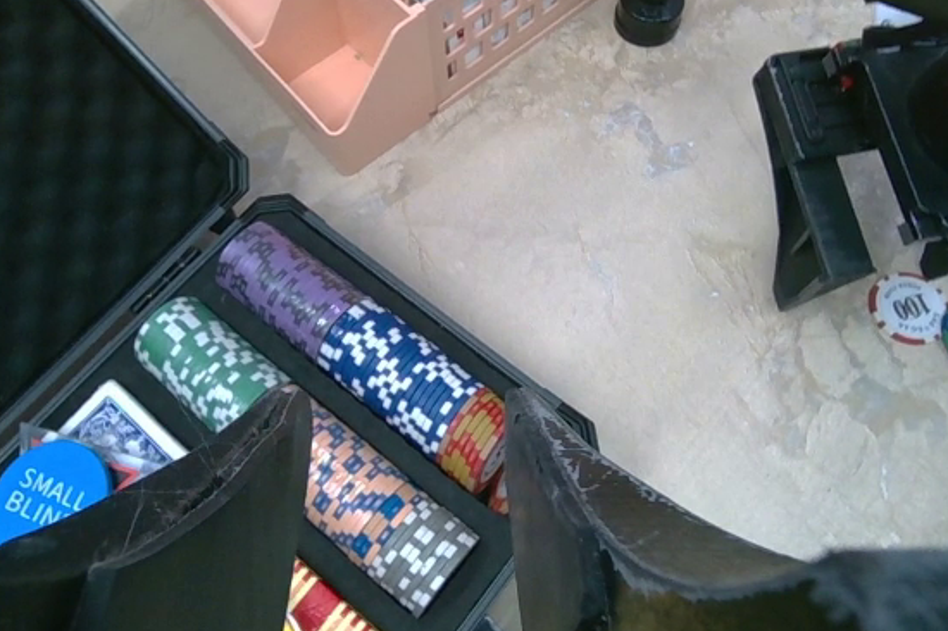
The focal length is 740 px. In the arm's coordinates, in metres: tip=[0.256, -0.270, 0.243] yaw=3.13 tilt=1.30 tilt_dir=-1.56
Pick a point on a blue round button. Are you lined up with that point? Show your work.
Blue round button: pixel (54, 480)
Going straight down, the gripper lands at: (453, 529)
Gap right in the picture ≈ -0.161 m
Gap up in the picture ≈ 0.018 m
Picture right, in the arm's axes = (cos(yaw), sin(yaw)) = (cos(3.13), sin(3.13)) = (-1.000, 0.012)
Picture up, in the arm's axes = (-sin(yaw), cos(yaw)) = (-0.012, -1.000)
Move = gap right · picture right + gap up · picture up = -0.161 · (-1.000, 0.012) + 0.018 · (-0.012, -1.000) = (0.161, -0.020) m
Goal = tip + move = (0.256, -0.270) + (0.161, -0.020) = (0.417, -0.290) m
Distance to move = √(0.161² + (-0.020)²) = 0.162 m
Lined up (within 0.02 m)? 0.162 ≥ 0.02, so no
